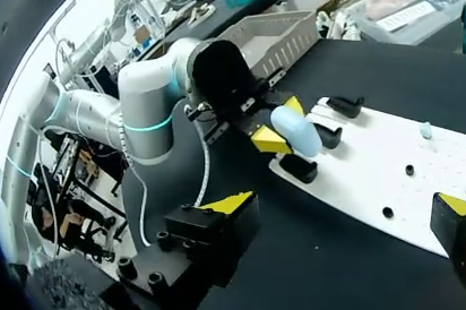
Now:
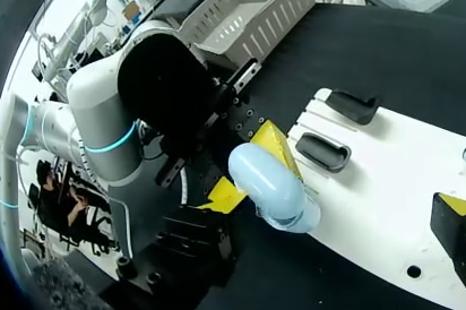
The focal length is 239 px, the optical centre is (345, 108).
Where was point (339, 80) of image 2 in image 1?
[337, 91]
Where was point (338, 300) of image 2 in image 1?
[330, 244]
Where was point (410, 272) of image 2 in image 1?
[384, 212]
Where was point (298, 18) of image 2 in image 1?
[305, 49]
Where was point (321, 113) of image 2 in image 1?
[322, 113]
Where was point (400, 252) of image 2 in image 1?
[378, 201]
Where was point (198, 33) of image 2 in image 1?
hidden
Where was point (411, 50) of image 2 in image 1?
[390, 70]
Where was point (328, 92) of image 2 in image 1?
[327, 99]
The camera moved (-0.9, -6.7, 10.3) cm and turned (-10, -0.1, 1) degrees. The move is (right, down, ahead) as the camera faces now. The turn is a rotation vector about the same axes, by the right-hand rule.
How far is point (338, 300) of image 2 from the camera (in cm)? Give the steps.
In image 1: (330, 244)
Lens distortion: too large to triangulate
Depth by eye ≈ 17.4 cm
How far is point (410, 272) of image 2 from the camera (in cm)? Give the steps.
In image 1: (384, 212)
Lens distortion: too large to triangulate
Depth by eye ≈ 16.5 cm
